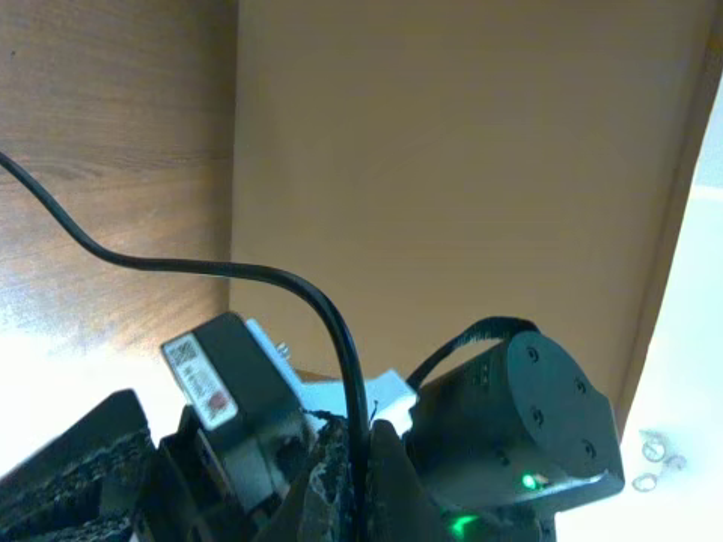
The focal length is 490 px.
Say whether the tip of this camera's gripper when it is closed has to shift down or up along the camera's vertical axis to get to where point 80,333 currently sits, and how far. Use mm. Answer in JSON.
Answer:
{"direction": "down", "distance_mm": 42}

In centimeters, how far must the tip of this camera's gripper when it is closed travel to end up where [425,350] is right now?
84.2

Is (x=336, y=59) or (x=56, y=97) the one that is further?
(x=336, y=59)

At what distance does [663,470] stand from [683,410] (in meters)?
0.337

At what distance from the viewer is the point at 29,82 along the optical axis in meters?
0.474

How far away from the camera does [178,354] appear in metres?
0.133

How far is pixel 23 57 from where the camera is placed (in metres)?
0.463

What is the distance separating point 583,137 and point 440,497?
74.1 centimetres

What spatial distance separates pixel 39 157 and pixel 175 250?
0.980 feet

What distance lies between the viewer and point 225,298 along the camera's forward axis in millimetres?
991

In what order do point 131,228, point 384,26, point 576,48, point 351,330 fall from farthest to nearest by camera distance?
point 351,330 > point 384,26 > point 576,48 > point 131,228

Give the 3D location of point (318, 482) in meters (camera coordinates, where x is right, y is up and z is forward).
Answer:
(-0.006, -0.029, 0.067)

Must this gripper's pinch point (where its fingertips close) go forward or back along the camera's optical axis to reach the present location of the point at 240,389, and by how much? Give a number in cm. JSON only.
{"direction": "forward", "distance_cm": 3.0}

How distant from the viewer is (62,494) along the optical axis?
171mm

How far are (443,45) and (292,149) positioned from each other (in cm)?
31.6

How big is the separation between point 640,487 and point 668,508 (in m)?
0.171

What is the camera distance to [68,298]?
567 mm

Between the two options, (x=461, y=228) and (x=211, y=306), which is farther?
(x=211, y=306)

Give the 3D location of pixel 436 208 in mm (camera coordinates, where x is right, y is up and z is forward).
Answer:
(131, 110, 858)

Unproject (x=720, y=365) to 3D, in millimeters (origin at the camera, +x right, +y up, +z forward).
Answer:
(1639, -430, 2185)

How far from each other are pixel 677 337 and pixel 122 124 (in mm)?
2407

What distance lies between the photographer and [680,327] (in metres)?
2.179

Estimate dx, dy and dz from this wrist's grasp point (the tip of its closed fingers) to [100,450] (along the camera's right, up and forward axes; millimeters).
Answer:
(-92, -29, 76)

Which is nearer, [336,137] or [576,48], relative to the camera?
[576,48]

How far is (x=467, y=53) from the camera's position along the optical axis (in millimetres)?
799

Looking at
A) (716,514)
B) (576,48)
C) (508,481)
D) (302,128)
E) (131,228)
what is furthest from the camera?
(716,514)

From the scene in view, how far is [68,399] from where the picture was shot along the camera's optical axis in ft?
1.941
